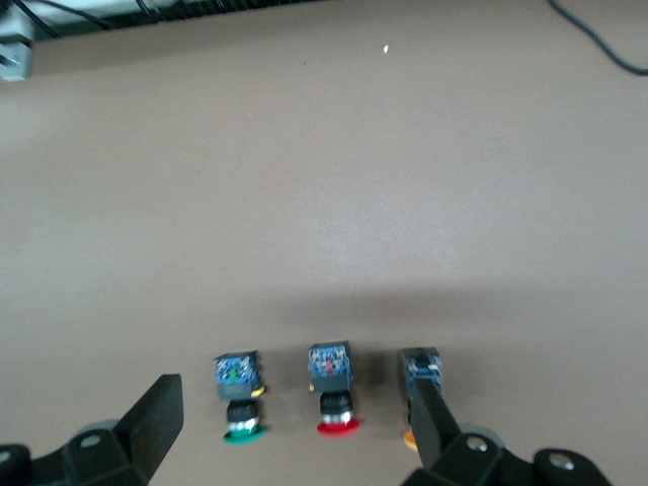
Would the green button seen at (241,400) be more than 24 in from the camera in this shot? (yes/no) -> No
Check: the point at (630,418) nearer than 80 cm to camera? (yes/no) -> Yes
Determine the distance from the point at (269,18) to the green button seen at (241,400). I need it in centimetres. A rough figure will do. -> 38 cm
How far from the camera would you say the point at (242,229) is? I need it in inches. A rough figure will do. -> 15 in
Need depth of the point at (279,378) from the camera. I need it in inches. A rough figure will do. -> 15 in
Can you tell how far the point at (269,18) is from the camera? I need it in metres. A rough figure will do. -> 0.39 m
